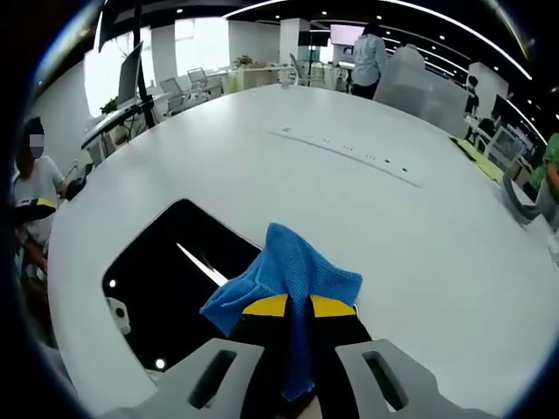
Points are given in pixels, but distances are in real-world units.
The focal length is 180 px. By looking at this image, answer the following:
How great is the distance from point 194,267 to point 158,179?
0.19m

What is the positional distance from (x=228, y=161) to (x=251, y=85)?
12.694 ft

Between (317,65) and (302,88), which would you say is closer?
(302,88)

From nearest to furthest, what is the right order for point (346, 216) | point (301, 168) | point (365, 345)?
point (365, 345) → point (346, 216) → point (301, 168)

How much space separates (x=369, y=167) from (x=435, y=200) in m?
0.12

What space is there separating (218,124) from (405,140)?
45.8cm

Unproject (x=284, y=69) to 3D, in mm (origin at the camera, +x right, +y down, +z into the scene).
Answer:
(-117, -2848, 2829)

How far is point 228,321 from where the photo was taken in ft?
0.33

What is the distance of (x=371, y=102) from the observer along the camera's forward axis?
612mm

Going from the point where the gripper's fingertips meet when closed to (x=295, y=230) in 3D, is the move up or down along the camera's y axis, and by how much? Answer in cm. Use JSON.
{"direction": "up", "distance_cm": 3.9}

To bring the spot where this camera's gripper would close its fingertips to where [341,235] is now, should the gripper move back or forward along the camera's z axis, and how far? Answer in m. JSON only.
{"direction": "forward", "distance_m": 0.048}

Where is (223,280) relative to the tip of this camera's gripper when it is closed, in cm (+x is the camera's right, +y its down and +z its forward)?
(-6.7, 0.0, 1.0)

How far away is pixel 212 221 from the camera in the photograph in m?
0.18

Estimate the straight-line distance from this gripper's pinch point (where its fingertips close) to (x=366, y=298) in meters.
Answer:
0.05

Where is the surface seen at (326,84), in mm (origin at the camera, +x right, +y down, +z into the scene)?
(905, -3245, 3744)

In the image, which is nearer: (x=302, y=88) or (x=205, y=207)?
(x=205, y=207)

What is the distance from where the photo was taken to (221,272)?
0.14 meters

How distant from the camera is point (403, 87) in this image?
60.2 cm

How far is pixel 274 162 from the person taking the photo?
261 mm

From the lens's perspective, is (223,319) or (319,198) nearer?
(223,319)

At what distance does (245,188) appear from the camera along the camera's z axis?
0.728ft

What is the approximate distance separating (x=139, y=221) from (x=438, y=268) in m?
0.36

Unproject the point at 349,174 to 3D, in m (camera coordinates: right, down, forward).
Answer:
(0.084, -0.055, 0.246)

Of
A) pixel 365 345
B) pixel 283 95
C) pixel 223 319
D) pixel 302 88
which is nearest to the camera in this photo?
pixel 365 345

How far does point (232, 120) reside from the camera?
15.85 inches

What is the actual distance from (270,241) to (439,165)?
1.293 feet

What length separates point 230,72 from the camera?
2874 mm
